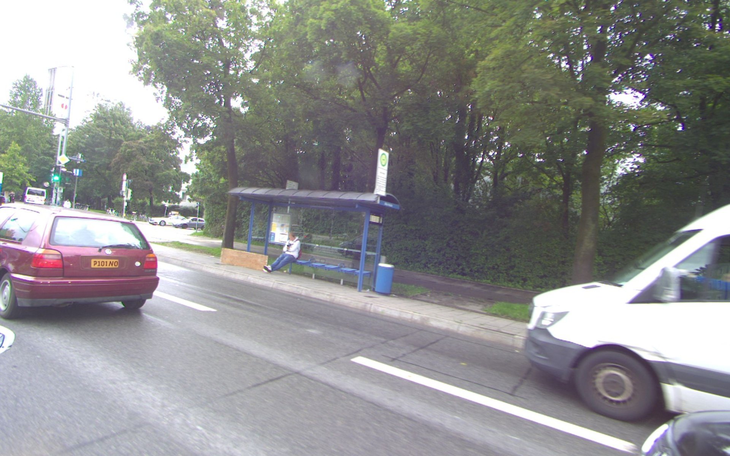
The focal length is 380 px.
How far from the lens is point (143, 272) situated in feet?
16.9

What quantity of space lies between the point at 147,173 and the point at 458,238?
57.5 meters

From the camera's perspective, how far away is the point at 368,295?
9730mm

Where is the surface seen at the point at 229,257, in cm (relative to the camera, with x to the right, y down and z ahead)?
(-474, 64, 1300)

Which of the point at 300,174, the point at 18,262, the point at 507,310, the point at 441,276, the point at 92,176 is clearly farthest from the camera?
the point at 92,176

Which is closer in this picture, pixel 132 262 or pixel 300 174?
pixel 132 262

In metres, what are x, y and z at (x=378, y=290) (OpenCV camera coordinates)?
(0.33, 1.37, 10.31)

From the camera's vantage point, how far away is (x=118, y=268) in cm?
488

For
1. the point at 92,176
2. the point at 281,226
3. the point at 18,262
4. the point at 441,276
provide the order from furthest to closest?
1. the point at 92,176
2. the point at 441,276
3. the point at 281,226
4. the point at 18,262

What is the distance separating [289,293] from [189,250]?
941 cm

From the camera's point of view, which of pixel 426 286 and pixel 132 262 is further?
pixel 426 286

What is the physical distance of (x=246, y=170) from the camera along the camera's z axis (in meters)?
22.9

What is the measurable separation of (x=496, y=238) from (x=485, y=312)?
7.25 meters

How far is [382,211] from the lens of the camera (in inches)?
431

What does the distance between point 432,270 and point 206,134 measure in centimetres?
1146

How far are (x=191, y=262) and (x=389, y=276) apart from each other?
6.34m

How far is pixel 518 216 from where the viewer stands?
16819 mm

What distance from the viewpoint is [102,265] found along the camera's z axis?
4.71 metres

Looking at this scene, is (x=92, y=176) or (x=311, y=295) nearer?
(x=311, y=295)

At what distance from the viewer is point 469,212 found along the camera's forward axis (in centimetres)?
1732

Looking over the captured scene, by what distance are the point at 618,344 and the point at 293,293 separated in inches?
276

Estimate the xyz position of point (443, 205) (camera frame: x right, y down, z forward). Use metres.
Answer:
(3.84, -1.59, 18.69)

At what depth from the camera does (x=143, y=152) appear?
54.8 metres
